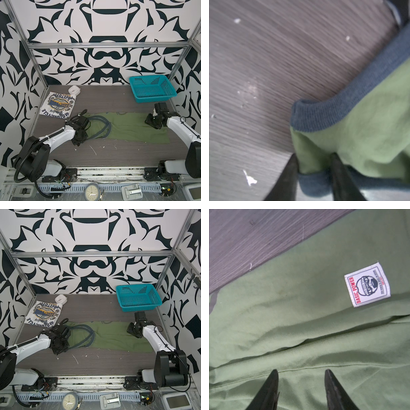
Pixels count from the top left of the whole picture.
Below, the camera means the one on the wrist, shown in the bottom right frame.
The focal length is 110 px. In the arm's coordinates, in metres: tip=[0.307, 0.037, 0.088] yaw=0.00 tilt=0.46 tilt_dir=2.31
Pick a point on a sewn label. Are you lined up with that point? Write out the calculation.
Sewn label: pixel (367, 284)
Going straight down, the gripper lands at: (319, 339)
Gap right in the image ≈ 0.060 m
Gap up in the image ≈ 0.072 m
Image right, in the arm's axes = (cos(yaw), sin(yaw)) = (cos(0.00), sin(0.00)) = (1.000, 0.000)
Image up, in the arm's axes = (-sin(yaw), cos(yaw)) = (0.000, 1.000)
Move = gap right × image right + gap up × image up = 0.060 × (1.000, 0.000) + 0.072 × (0.000, 1.000) = (0.060, 0.072) m
Goal = tip + move = (0.307, 0.037) + (0.060, 0.072) = (0.367, 0.109) m
Length of the move = √(0.060² + 0.072²) = 0.094 m
Lined up (within 0.02 m)? 0.094 ≥ 0.02, so no
